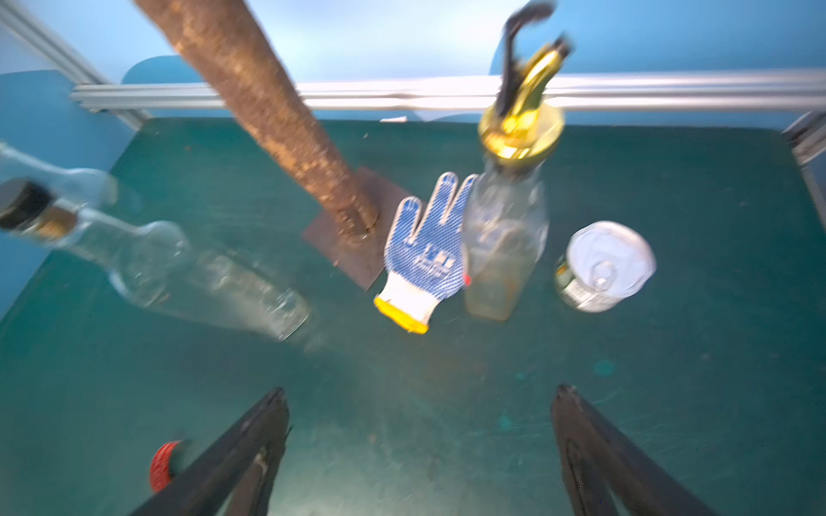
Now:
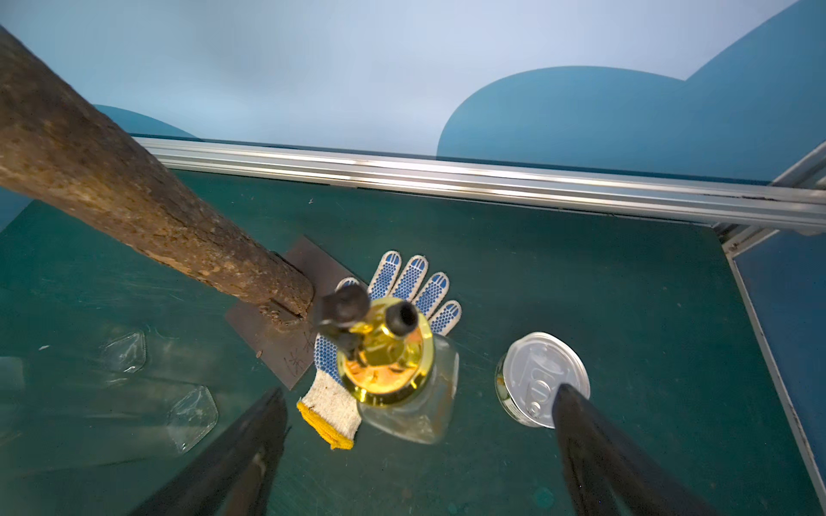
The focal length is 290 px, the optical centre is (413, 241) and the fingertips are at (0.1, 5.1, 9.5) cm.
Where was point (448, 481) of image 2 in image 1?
[515, 355]
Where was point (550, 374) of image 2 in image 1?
[614, 257]
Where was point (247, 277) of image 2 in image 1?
[335, 177]
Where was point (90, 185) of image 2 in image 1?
[242, 55]
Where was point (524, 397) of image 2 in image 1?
[589, 276]
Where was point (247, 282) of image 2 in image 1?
[334, 182]
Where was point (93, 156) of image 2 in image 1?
[245, 27]
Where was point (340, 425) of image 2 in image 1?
[414, 313]
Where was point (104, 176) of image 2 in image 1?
[251, 49]
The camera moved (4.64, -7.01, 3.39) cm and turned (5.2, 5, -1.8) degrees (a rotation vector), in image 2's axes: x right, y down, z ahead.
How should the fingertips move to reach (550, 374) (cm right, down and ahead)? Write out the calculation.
Same point in image 1: (614, 257)
Lens distortion: small, but non-square pixels can throw off triangulation
Depth by eye ~ 27.5 cm
Right of the camera ~ 13.0 cm
Down from the camera ~ 11.8 cm
Offset = (right, down, depth) - fingertips = (13.0, 11.8, 27.5) - (0.1, 5.1, 9.5) = (12.9, 6.7, 18.0) cm
Would the fingertips close on that exact spot? no
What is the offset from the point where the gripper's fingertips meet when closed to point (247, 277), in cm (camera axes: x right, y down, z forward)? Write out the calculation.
Same point in image 1: (335, 177)
Lens distortion: small, but non-square pixels can throw off triangulation
Depth by eye ~ 26.8 cm
Right of the camera = (x - centre x) * depth / focal length = (247 - 413) * 26.8 / 290 = -15.3 cm
Down from the camera = (y - centre y) * depth / focal length = (277 - 241) * 26.8 / 290 = 3.3 cm
Offset = (right, down, depth) - fingertips = (-15.3, 3.3, 26.8) - (0.1, 5.1, 9.5) = (-15.4, -1.8, 17.3) cm
Would the fingertips close on that exact spot? no
